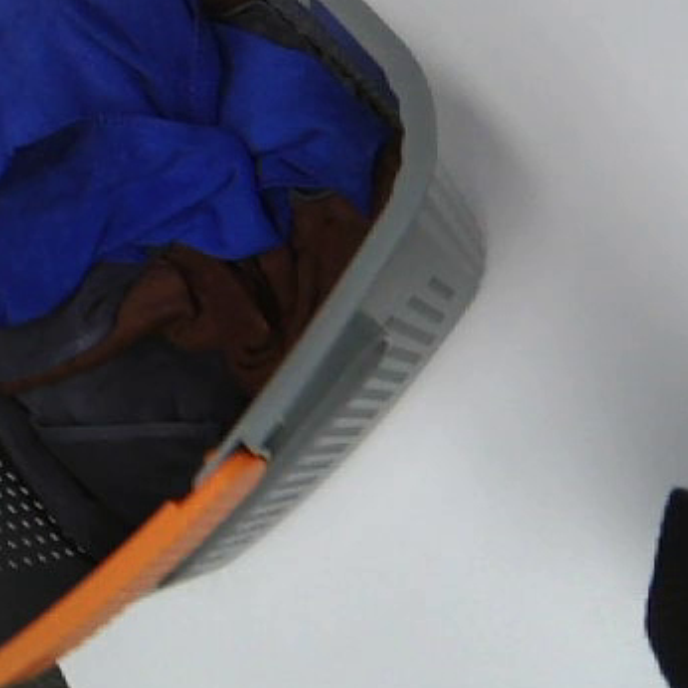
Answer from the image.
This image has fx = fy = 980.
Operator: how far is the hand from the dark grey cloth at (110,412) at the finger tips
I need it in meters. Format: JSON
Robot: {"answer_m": 0.333}
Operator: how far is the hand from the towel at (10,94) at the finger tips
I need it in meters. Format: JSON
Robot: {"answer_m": 0.414}
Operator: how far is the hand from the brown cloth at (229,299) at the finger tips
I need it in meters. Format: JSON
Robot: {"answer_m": 0.337}
